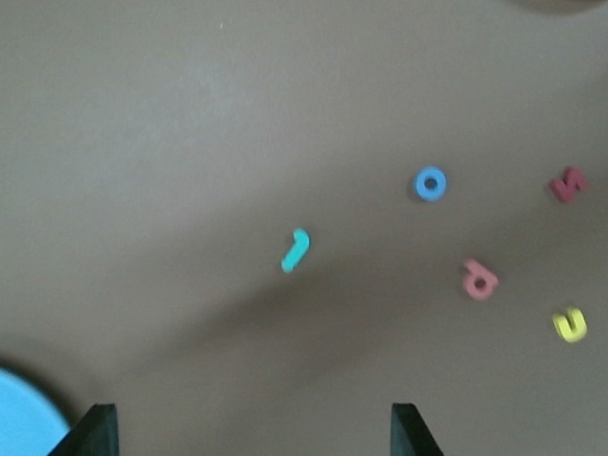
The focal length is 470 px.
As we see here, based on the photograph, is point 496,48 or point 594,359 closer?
point 496,48

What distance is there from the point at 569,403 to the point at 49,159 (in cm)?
48.7

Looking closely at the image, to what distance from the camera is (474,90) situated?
37.6 centimetres

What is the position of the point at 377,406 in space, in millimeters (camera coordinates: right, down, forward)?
(63, 154, 398)

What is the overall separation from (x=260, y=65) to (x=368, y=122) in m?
0.09

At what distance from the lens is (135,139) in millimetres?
341

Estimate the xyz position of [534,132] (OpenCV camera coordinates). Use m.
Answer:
(0.189, -0.078, 0.388)

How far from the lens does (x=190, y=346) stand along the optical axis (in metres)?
0.37

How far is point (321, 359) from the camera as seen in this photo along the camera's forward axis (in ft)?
1.26

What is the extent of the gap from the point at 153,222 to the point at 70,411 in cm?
16.8

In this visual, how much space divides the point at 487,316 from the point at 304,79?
0.25 m

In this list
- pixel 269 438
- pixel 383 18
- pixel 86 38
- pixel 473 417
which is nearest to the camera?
pixel 86 38

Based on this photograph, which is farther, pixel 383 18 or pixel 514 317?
pixel 514 317

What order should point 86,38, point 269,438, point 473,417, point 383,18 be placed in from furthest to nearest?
point 473,417
point 269,438
point 383,18
point 86,38

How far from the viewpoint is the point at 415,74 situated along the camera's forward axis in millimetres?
367

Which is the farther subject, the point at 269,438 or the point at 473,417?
the point at 473,417

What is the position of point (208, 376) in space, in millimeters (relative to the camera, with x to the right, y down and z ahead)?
(-78, 121, 372)

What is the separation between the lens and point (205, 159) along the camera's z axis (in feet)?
1.15

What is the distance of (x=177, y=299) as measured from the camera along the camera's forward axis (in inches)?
14.20

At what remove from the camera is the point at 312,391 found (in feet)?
1.27

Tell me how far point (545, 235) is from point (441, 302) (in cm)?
10.6

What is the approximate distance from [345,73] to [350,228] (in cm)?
11.9

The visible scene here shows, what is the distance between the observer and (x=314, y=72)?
0.35m
